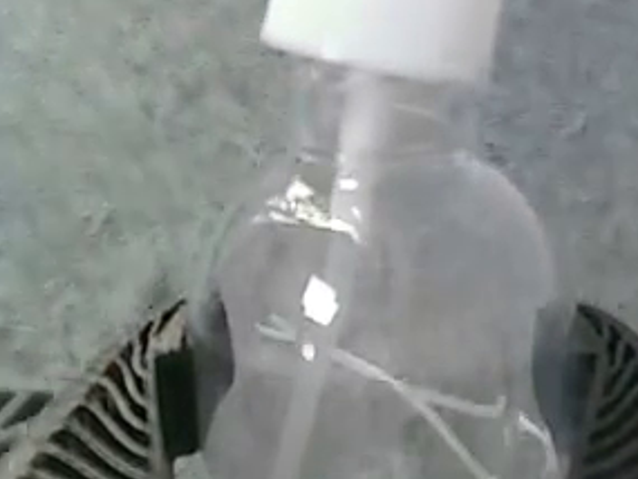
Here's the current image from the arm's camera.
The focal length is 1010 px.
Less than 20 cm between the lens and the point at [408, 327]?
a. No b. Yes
b. Yes

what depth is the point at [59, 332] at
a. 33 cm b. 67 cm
a. 33 cm

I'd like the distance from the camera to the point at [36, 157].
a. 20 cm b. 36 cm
b. 36 cm

